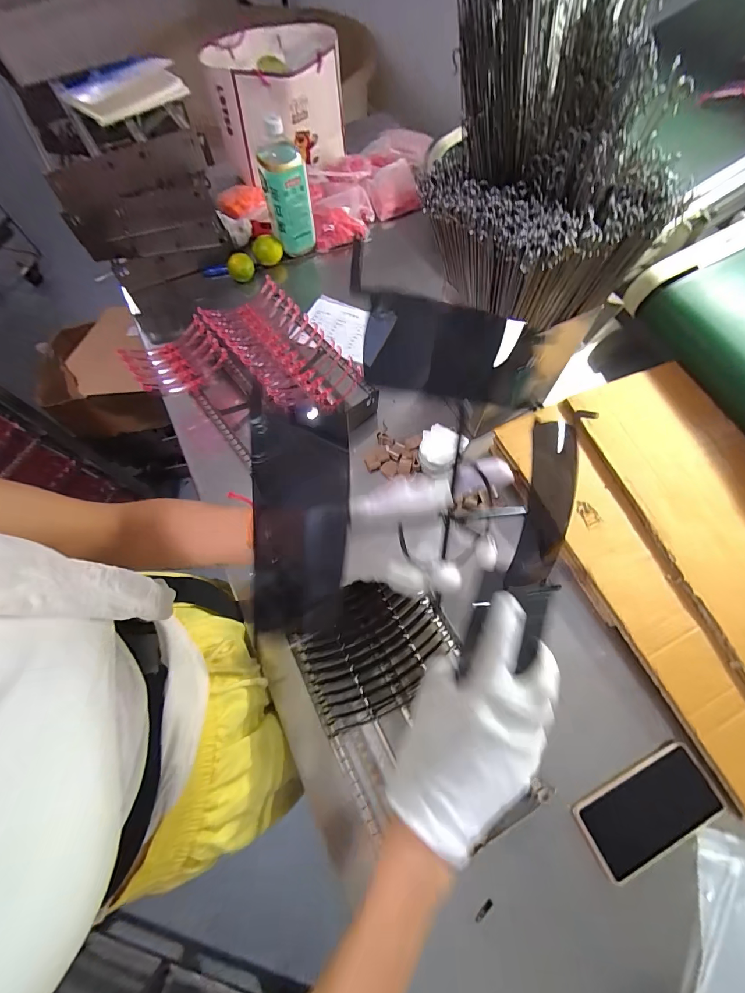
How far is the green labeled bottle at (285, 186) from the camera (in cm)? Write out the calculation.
Endpoints: (268, 116), (303, 256)
Physical span ≈ 28.6 cm
Apparent span = √((303 - 268)² + (256 - 116)²) = 144 px
Focal length ≈ 380 px
Depth = focal length × physical span / apparent span = 380 × 28.6 / 144 = 75.5 cm
